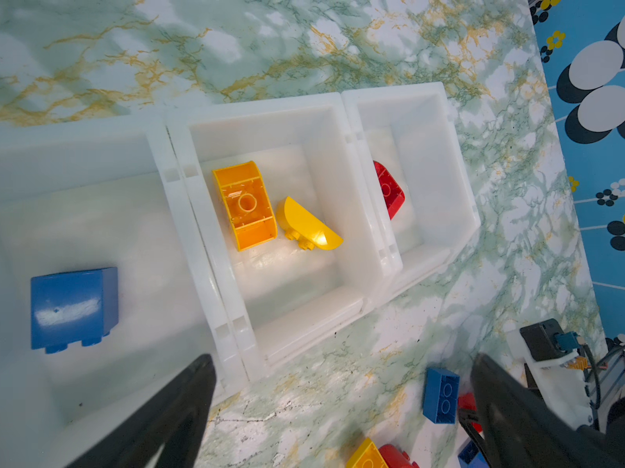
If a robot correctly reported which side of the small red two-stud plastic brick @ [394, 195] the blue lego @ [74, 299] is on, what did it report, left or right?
left
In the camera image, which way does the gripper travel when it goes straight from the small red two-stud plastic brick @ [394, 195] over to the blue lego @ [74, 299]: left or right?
left
